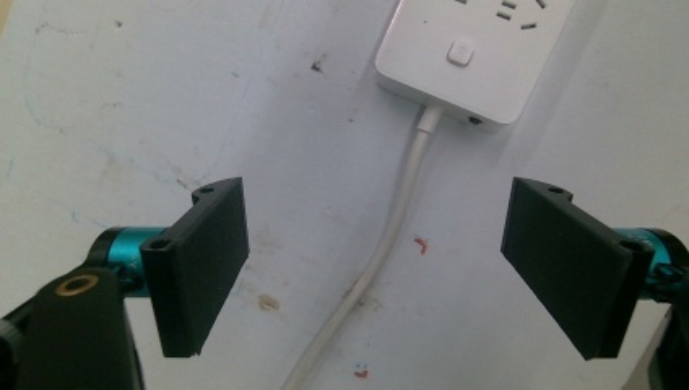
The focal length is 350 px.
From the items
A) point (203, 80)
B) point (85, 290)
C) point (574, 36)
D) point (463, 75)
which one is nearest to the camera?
point (85, 290)

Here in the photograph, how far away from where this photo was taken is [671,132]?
204 mm

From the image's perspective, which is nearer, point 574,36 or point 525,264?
point 525,264

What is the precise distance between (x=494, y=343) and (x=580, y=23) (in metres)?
0.20

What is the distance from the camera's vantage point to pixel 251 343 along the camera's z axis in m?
0.24

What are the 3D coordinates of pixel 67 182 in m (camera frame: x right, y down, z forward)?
(-0.211, -0.009, 0.267)

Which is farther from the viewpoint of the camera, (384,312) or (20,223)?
(20,223)

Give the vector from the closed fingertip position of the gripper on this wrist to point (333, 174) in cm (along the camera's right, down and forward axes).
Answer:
(-1.7, -2.0, 12.1)

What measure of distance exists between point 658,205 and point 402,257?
0.500 ft

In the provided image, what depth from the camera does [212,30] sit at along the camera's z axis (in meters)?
0.25

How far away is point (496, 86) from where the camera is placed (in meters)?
0.19

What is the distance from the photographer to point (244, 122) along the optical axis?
0.798 ft

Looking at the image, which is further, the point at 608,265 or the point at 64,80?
the point at 64,80

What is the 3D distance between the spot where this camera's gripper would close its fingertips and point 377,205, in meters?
0.12

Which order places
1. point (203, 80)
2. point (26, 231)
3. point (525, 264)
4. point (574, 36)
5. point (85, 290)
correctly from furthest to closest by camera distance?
point (26, 231) > point (203, 80) > point (574, 36) > point (525, 264) > point (85, 290)

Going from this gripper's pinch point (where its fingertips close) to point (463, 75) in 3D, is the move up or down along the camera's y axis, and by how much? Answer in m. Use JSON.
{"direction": "up", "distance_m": 0.071}

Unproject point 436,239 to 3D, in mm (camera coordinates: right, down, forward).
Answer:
(59, 29, 223)

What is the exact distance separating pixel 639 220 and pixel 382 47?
182 mm

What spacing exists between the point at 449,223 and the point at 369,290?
0.07 metres

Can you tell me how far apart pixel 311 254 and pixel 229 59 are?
147mm

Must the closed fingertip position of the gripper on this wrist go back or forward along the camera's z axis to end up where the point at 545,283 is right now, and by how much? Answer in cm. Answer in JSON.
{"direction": "back", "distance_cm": 2.4}

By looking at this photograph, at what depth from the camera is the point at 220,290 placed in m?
0.09

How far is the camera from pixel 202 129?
0.815ft

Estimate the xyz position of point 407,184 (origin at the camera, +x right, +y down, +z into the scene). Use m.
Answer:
(0.040, -0.006, 0.219)

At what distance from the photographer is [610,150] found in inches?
8.18

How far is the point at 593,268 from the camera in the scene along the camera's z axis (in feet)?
0.24

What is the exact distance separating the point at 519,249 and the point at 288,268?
0.545 feet
